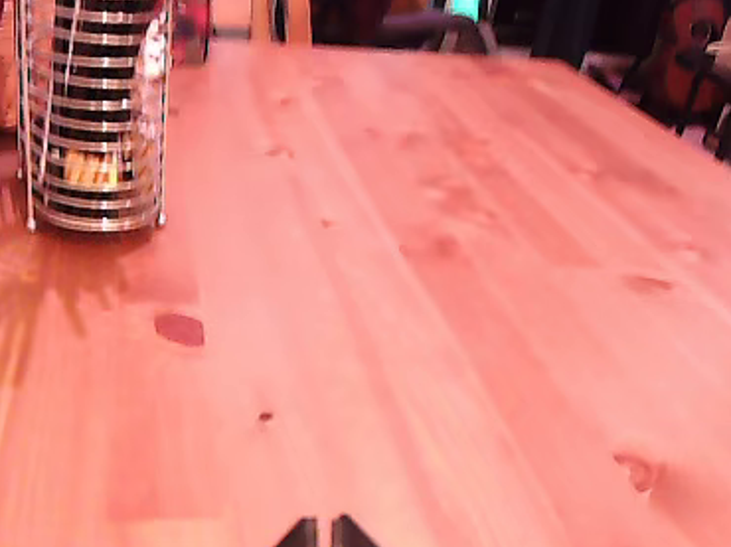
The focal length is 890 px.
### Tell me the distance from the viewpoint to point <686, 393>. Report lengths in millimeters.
Its depth is about 490 millimeters.

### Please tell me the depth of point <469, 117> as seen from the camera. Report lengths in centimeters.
91.6 centimeters from the camera.

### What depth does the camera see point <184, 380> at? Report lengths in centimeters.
Close to 43.1 centimeters.

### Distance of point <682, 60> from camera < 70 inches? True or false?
false

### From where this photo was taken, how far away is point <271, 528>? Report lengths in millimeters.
It's roughly 348 millimeters from the lens.

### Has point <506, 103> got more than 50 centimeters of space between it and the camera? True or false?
true

